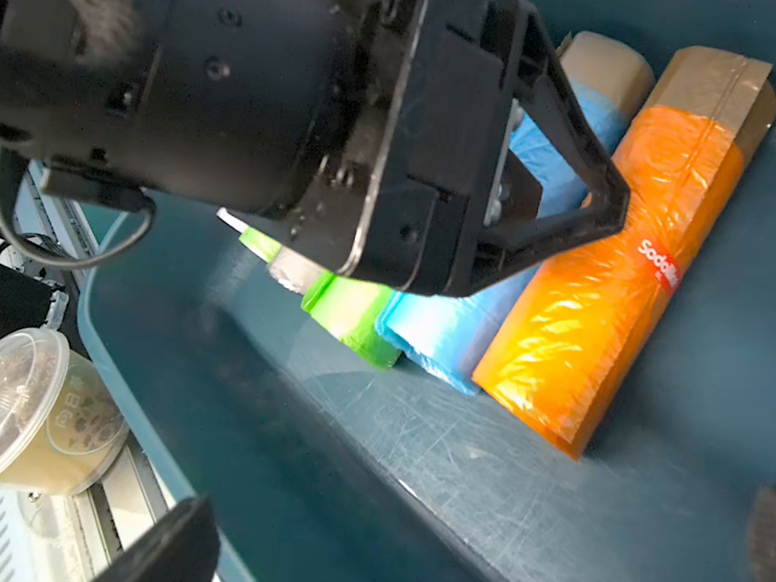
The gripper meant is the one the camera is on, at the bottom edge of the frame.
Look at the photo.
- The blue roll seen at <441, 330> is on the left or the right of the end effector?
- Left, no doubt.
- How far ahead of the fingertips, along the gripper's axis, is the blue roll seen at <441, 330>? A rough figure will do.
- Estimated 10 centimeters.
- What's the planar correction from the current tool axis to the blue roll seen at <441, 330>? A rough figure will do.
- Move 1 centimeter to the left and 3 centimeters down.
